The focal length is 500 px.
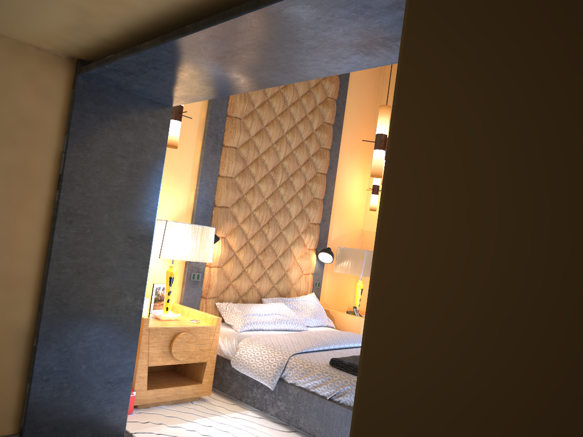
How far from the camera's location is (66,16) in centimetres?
215

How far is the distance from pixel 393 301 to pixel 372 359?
6cm

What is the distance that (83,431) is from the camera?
112 inches

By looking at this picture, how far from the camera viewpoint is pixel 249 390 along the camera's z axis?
405 centimetres

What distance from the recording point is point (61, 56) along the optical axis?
2.66 meters

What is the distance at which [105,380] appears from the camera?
2.92 meters

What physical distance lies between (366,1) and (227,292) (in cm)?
379

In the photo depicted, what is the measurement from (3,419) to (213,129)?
2.99 m

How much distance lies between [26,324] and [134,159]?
3.49ft

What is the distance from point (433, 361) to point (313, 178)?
5309 mm

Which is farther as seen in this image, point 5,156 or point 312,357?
point 312,357

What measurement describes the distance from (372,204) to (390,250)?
18.8 feet

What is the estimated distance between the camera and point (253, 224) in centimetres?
511

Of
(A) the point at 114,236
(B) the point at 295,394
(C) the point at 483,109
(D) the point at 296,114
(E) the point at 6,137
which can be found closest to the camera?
(C) the point at 483,109

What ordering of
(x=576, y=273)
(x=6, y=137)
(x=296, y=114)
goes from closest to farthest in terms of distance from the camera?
1. (x=576, y=273)
2. (x=6, y=137)
3. (x=296, y=114)

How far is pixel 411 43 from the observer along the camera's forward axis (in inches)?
20.9

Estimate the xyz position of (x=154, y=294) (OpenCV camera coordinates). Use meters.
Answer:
(-1.18, 0.56, 4.34)

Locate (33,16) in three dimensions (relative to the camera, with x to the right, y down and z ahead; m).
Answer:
(-1.12, -0.92, 2.20)

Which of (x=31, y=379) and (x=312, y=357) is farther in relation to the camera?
(x=312, y=357)

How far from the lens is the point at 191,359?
398 centimetres

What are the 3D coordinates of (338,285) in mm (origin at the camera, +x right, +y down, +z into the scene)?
(585, 701, 6286)

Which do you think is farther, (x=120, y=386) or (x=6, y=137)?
(x=120, y=386)

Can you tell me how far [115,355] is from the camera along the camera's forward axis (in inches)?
116
